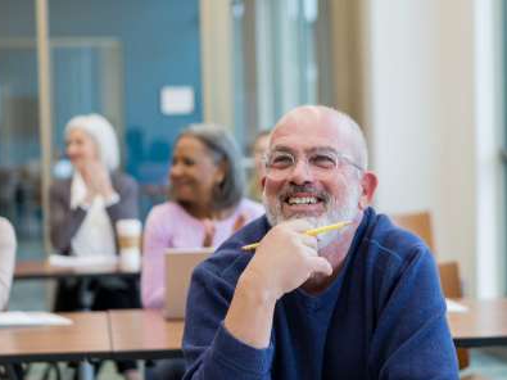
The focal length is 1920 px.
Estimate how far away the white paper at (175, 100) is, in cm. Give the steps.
Edge pixels: (159, 100), (194, 100)
True size ≈ 23.7 cm
Size in pixels = 194 - 159 = 35 px
Depth = focal length · true size / size in pixels = 1920 · 23.7 / 35 = 1300.1 cm
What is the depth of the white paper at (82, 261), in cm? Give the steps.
Edge pixels: (47, 260), (117, 262)
True size ≈ 32.8 cm
Size in pixels = √((117 - 47)² + (262 - 260)²) = 70 px
Depth = focal length · true size / size in pixels = 1920 · 32.8 / 70 = 899.7 cm
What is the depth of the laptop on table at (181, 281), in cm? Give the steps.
Edge pixels: (181, 249), (181, 319)
True size ≈ 20.9 cm
Size in pixels = 319 - 249 = 70 px
Depth = focal length · true size / size in pixels = 1920 · 20.9 / 70 = 573.3 cm
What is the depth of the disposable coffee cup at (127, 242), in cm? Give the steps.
Edge pixels: (129, 219), (129, 272)
True size ≈ 24.0 cm
Size in pixels = 272 - 219 = 53 px
Depth = focal length · true size / size in pixels = 1920 · 24.0 / 53 = 869.4 cm
